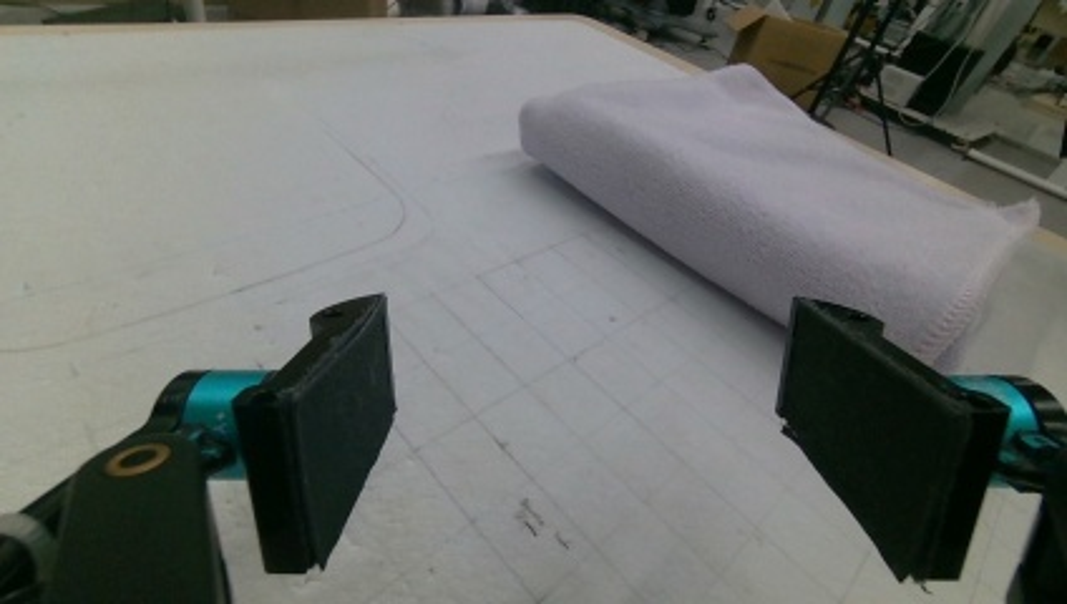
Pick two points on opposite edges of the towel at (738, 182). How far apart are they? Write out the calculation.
Real span: about 17.8 cm
Endpoints: (555, 96), (981, 296)
Span in pixels = sqrt((981 - 555)^2 + (296 - 96)^2) = 471 px
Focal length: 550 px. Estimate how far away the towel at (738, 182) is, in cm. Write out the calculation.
Depth = focal length * real span / span in pixels = 550 * 17.8 / 471 = 20.8 cm
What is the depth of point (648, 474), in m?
0.150
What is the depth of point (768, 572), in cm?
13.5
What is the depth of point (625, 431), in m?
0.160
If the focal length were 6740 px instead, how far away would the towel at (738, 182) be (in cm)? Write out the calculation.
Depth = focal length * real span / span in pixels = 6740 * 17.8 / 471 = 254.7 cm
